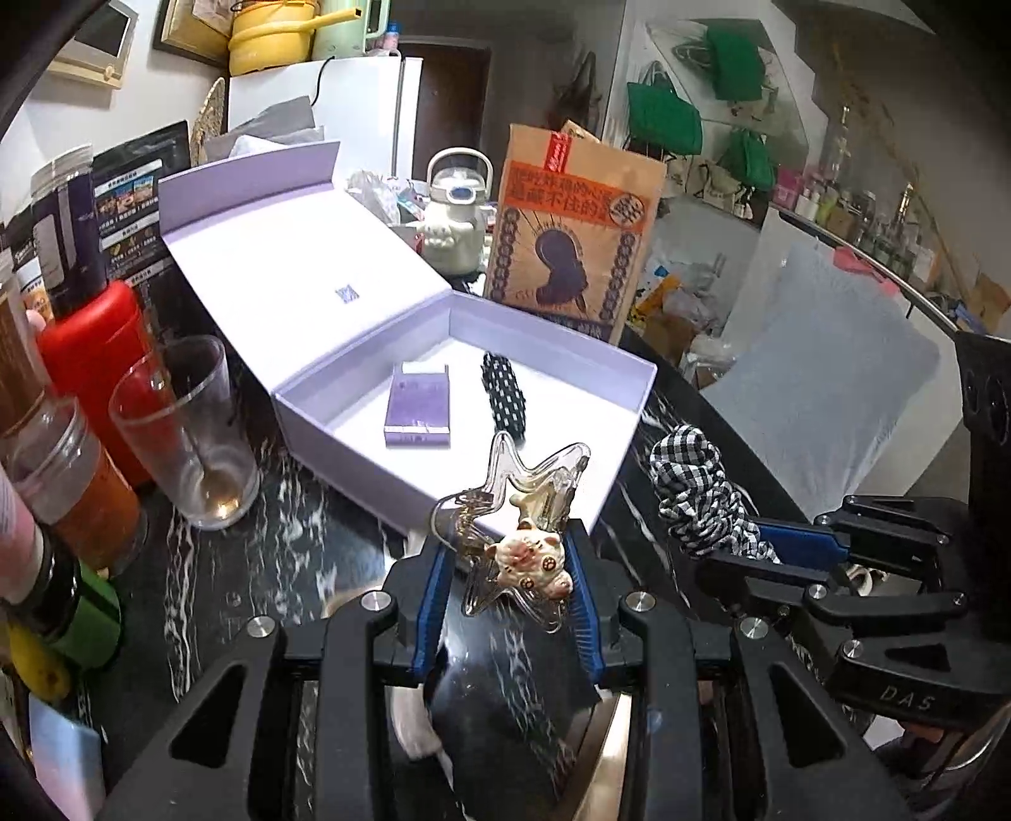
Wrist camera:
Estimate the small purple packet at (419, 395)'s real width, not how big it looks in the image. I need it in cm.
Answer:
4.9 cm wide.
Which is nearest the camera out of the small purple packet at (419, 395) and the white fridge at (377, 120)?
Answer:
The small purple packet is nearer the lens.
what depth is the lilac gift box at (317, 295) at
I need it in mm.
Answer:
About 288 mm.
